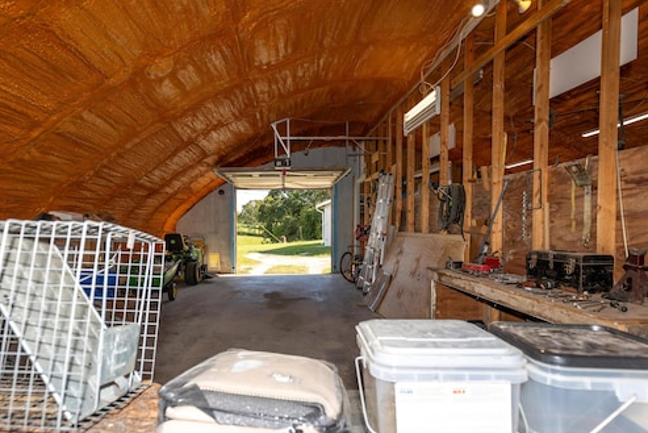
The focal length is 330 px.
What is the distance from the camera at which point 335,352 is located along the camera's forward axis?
3757 mm

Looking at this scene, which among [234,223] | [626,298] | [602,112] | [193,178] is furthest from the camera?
[234,223]

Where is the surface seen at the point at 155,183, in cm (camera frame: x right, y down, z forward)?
(-344, -66, 632)

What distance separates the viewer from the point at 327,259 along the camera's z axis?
1552 cm

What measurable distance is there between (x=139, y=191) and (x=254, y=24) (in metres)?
4.24

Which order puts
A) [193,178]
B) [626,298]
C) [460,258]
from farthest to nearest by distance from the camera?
[193,178]
[460,258]
[626,298]

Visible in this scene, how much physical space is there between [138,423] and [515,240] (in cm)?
356

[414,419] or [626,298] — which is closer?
[414,419]

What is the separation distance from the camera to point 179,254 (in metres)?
7.75

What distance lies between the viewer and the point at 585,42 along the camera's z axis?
3.05 m

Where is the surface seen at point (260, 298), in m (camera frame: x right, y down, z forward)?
(-1.35, 1.71, 6.65)

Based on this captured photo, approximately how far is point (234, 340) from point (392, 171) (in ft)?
15.3

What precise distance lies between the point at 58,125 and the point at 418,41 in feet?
14.7

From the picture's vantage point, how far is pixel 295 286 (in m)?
7.99

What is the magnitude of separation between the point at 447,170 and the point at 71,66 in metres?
4.54

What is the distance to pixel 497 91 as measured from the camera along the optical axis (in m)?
3.72

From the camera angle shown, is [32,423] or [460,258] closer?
[32,423]

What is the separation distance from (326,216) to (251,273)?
444 inches

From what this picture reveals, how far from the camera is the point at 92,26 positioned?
249cm

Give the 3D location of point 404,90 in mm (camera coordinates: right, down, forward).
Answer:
(1429, -2314, 6241)

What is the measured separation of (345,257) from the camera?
10104 millimetres

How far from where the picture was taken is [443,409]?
832 mm
